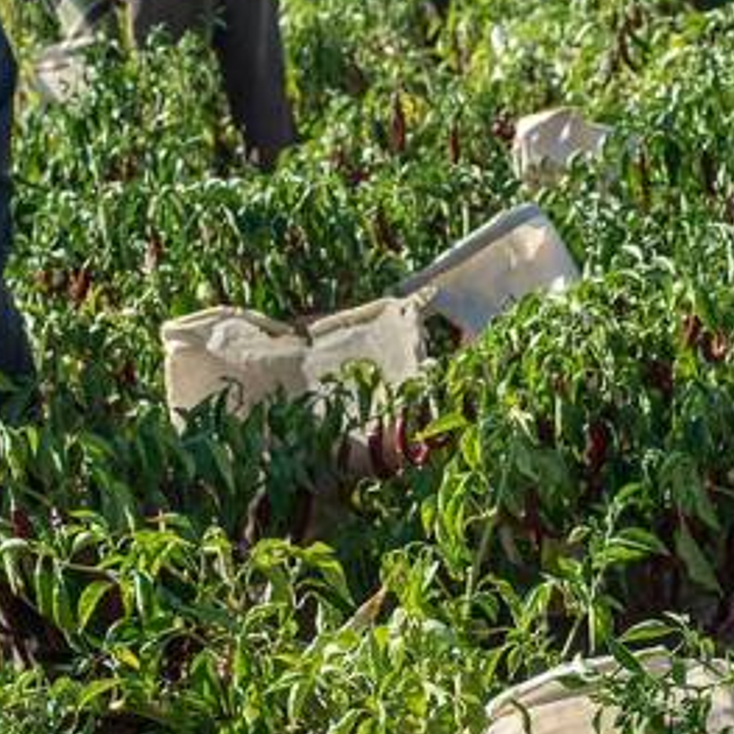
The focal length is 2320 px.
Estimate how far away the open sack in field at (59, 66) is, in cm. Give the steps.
Edges: (66, 40), (66, 102)
True size ≈ 18.3 cm
Size in pixels = 102 − 40 = 62 px
Depth = focal length × true size ÷ size in pixels = 2320 × 18.3 ÷ 62 = 684.8 cm
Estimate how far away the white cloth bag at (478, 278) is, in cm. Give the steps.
Edges: (423, 309), (560, 233)
True size ≈ 31.1 cm
Size in pixels = √((560 − 423)² + (309 − 233)²) = 157 px
Depth = focal length × true size ÷ size in pixels = 2320 × 31.1 ÷ 157 = 459.6 cm
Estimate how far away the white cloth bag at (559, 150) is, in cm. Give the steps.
Edges: (511, 142), (606, 142)
True size ≈ 23.6 cm
Size in pixels = 606 − 511 = 95 px
Depth = focal length × true size ÷ size in pixels = 2320 × 23.6 ÷ 95 = 576.3 cm
